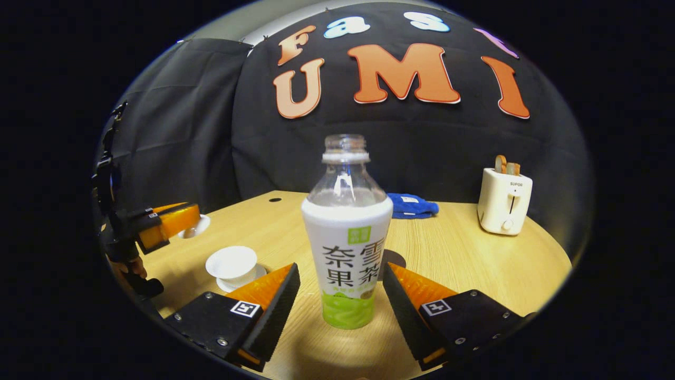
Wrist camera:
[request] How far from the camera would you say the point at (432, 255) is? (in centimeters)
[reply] ~27.1 cm
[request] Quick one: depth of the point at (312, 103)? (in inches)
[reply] ~21.5 in
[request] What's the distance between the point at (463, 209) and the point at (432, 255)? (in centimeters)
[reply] ~26.5 cm
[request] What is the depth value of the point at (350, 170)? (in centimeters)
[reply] ~10.7 cm
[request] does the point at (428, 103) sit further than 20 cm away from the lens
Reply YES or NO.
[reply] YES
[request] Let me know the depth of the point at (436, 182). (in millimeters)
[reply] ~466 mm
